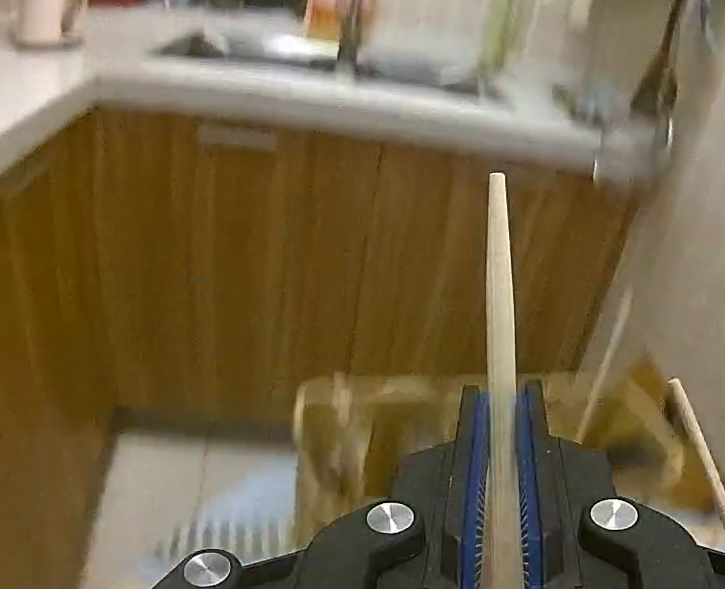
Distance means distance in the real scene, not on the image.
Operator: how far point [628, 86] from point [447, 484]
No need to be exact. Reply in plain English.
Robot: About 120 centimetres apart.
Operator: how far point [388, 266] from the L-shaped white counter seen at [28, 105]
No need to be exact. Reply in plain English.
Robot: About 69 centimetres apart.
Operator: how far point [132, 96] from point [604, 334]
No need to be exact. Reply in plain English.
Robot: About 102 centimetres apart.
